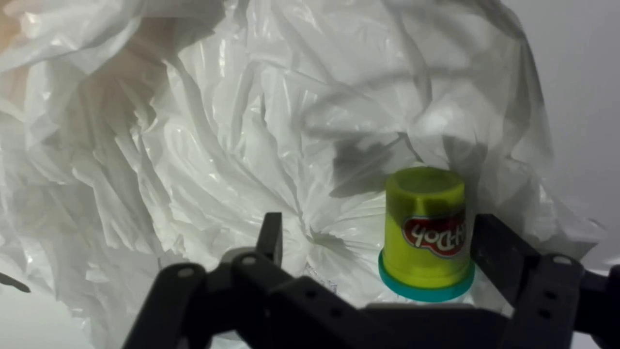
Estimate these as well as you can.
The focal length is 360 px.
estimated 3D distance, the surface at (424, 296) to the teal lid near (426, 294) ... 0.2 centimetres
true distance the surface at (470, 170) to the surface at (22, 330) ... 50.9 centimetres
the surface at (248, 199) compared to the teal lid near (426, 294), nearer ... the teal lid near (426, 294)
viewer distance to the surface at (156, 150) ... 20.2 centimetres
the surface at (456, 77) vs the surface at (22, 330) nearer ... the surface at (456, 77)
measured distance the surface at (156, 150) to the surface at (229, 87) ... 5.6 centimetres
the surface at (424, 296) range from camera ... 17.3 centimetres
